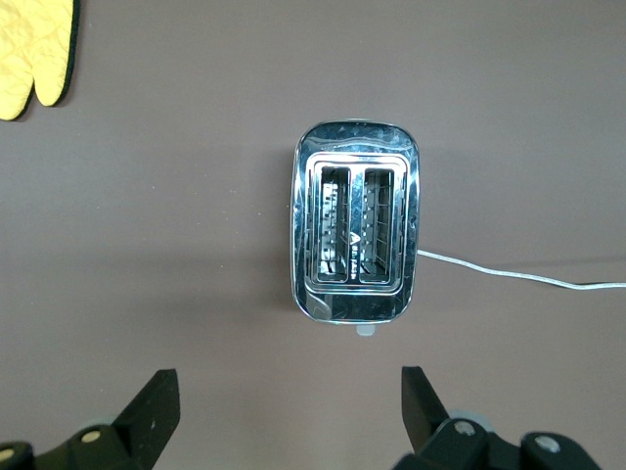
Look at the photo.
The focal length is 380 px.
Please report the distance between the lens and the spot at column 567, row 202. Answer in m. I'd estimate 0.631 metres.
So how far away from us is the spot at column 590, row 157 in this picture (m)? Roughly 0.623 metres.
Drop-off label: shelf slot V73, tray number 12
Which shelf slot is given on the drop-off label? The shelf slot is V73.
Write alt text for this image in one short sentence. A shiny two-slot toaster seen from above on a plain grey surface, with a robot gripper at the bottom edge.
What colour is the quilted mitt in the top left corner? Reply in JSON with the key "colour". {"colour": "yellow"}
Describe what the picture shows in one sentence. A view from above shows a chrome-topped toaster with a white cord running to the right, part of a yellow mitt in the top left corner, and two black gripper fingers at the bottom.
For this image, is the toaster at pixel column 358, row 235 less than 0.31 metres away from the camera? no
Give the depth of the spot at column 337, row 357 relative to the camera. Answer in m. 0.656 metres, roughly.
